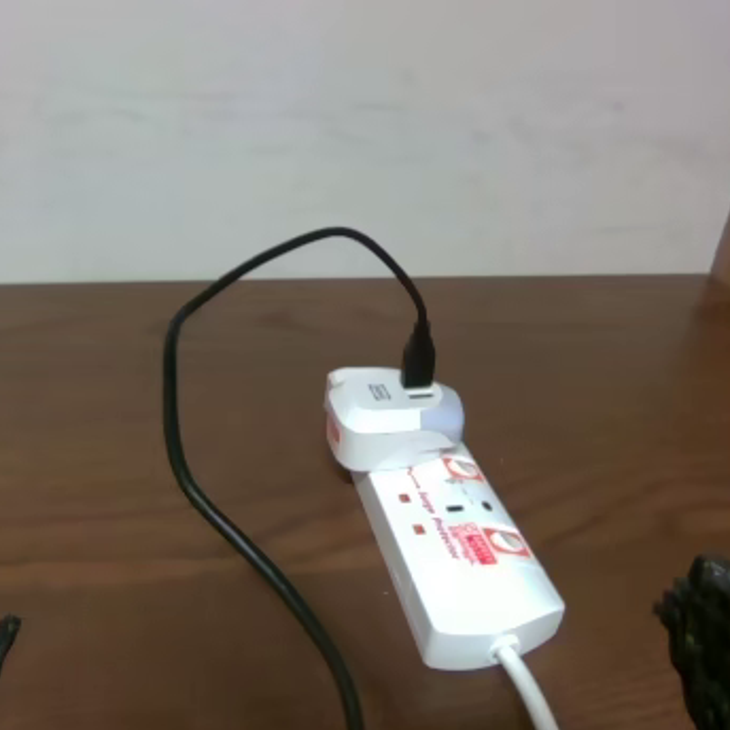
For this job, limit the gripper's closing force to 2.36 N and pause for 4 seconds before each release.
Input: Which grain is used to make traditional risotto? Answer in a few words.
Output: Short-grain rice, such as arborio
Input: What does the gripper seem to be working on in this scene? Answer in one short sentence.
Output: It seems to be plugging in or unplugging a cable at a charger on a power strip.
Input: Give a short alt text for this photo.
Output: Black cable in a white charger on a power strip
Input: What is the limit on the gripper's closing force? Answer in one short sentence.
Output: The closing force is limited to 2.36 N.
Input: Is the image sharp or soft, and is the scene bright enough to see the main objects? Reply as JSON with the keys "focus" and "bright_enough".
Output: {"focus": "soft", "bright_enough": true}
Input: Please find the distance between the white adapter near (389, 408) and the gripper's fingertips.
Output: Approx. 0.256 m
